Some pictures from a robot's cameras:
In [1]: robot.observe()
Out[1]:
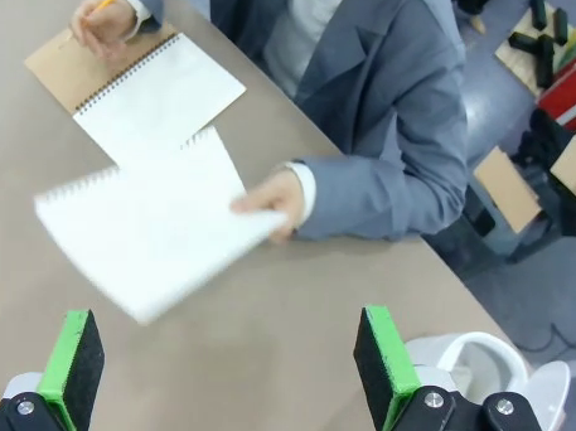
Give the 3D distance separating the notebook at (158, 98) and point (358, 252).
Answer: 34.6cm
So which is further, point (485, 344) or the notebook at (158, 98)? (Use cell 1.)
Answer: The notebook at (158, 98)
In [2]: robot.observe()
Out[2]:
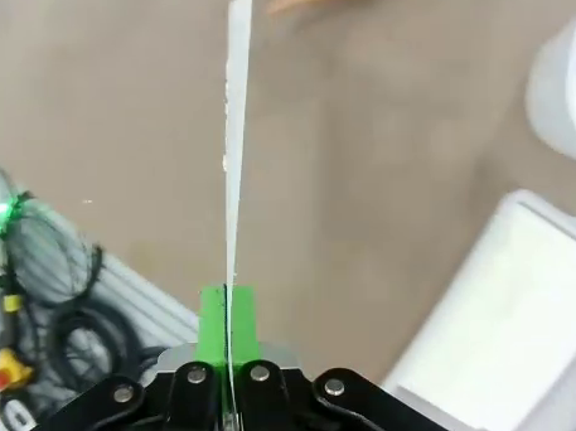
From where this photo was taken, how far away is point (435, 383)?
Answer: 48.8cm
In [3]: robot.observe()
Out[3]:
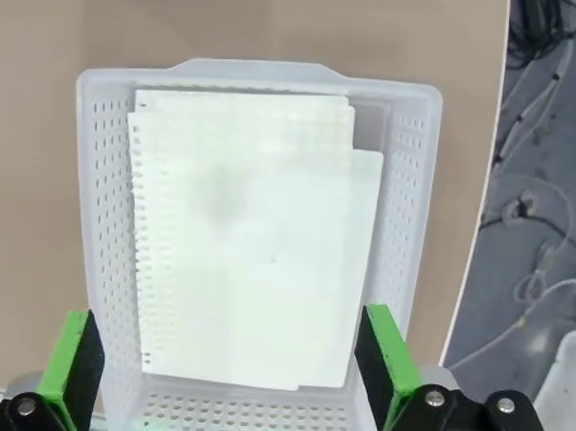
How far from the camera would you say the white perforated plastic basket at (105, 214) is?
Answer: 28.8cm
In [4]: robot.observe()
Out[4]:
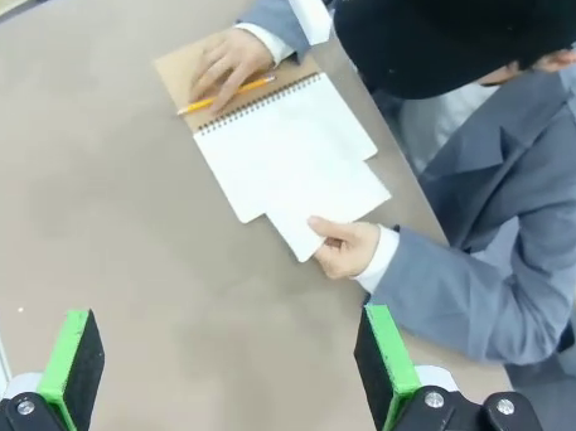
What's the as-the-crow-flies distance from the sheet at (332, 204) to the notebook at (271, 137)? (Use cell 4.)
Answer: 11.9cm
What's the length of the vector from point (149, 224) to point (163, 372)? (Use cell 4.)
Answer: 18.3cm
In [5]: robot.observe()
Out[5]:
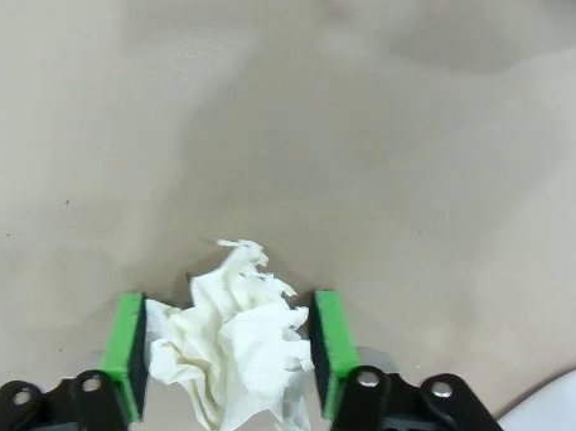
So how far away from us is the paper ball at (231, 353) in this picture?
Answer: 11.9cm
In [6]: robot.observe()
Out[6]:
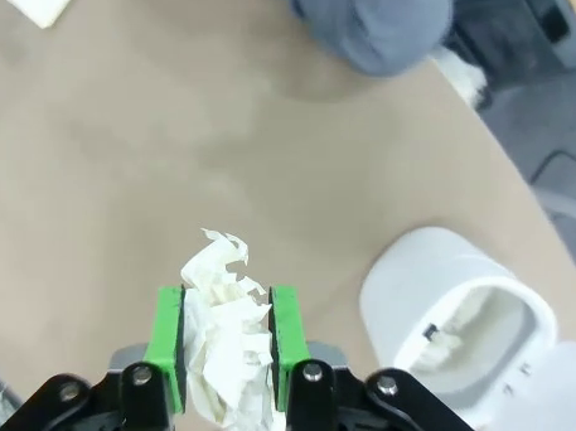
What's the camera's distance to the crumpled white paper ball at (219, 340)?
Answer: 12.2cm
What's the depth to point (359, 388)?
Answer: 10.3cm
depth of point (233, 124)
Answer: 39.9cm
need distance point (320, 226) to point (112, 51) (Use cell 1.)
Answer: 36.9cm
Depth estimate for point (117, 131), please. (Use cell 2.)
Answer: 53.7cm
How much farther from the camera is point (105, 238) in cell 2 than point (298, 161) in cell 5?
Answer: 44.3cm
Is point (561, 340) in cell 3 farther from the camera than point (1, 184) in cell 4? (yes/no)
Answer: Yes
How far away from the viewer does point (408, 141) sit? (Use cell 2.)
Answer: 45.5cm
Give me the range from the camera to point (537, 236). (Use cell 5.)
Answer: 13.9cm
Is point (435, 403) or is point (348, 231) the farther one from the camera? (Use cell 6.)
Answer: Point (348, 231)
